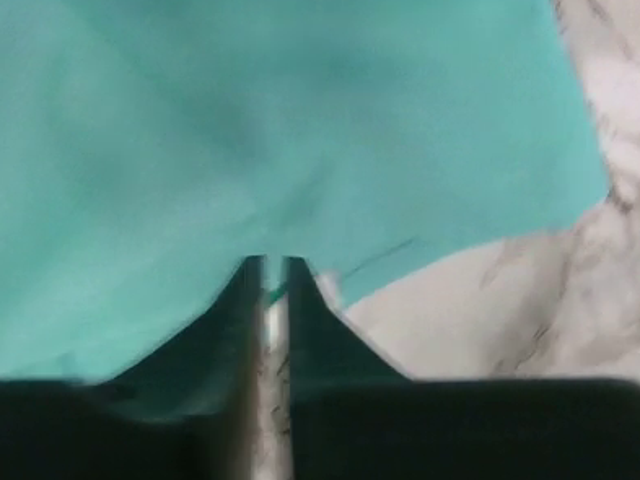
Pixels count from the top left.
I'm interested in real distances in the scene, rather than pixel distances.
The distance of pixel (329, 342) from pixel (230, 461) is about 1.2 in.
Measured from the camera, pixel (463, 25) is 6.6 in away.
The range from the camera to pixel (230, 461) is 2.6 in.
Measured from the camera, the farther of pixel (36, 196) and pixel (329, 342) is pixel (36, 196).
Pixel (315, 2) appears at a camera distance of 6.1 in.
